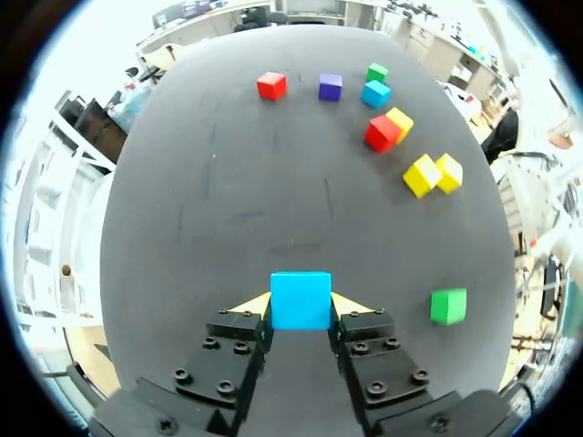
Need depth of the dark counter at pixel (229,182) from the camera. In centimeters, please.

19.7 cm

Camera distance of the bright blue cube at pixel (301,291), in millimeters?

100 mm

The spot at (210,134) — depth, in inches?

8.6 in

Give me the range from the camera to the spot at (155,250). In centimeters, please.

17.5 cm

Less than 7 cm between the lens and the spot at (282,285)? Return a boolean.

false

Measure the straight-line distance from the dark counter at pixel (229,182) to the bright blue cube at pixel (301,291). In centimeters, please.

14.9 cm

